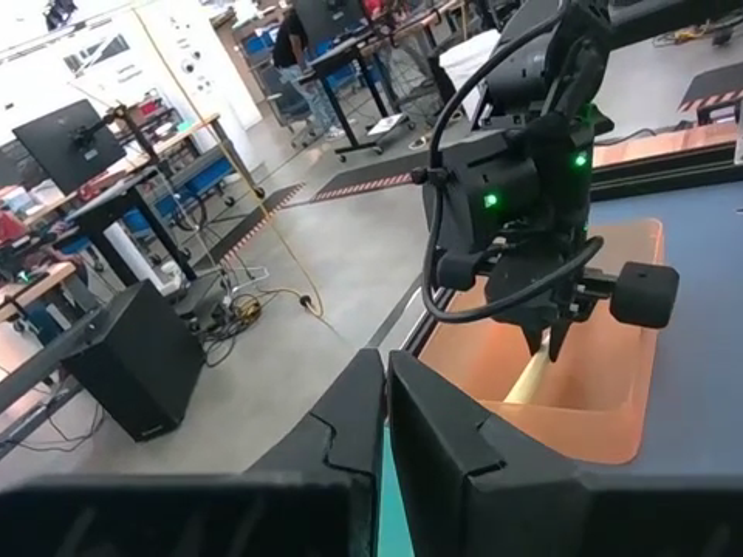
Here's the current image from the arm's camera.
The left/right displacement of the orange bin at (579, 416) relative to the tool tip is 15.9 centimeters to the right.
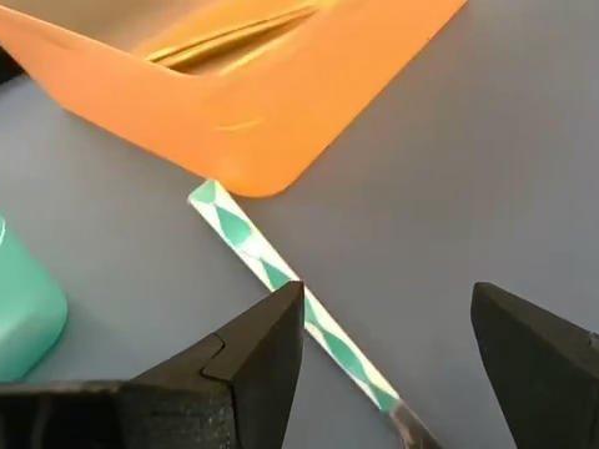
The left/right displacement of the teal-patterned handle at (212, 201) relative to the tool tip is 6.8 centimeters to the left.
